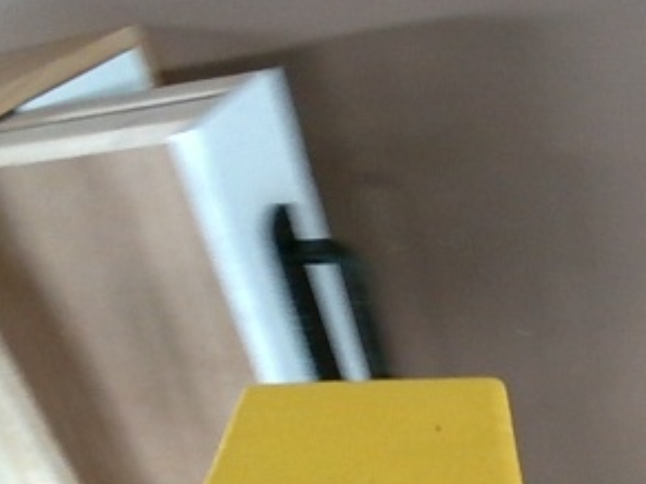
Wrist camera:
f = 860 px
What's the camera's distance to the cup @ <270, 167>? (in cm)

can't see any cup

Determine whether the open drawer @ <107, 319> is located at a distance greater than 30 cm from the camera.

yes

